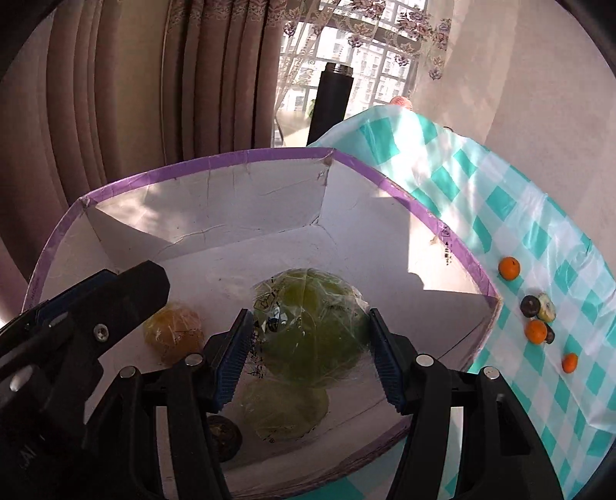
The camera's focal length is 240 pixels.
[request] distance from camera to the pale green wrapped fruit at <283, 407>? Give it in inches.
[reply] 5.5 inches.
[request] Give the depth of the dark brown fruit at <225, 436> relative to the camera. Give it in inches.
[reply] 5.0 inches.
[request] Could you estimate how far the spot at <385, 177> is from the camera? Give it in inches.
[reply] 8.8 inches.
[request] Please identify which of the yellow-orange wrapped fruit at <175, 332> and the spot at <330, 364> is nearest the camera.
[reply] The spot at <330, 364>.
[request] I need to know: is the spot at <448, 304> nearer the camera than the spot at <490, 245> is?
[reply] Yes.
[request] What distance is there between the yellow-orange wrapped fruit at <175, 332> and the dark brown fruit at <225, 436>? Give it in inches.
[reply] 3.8 inches.
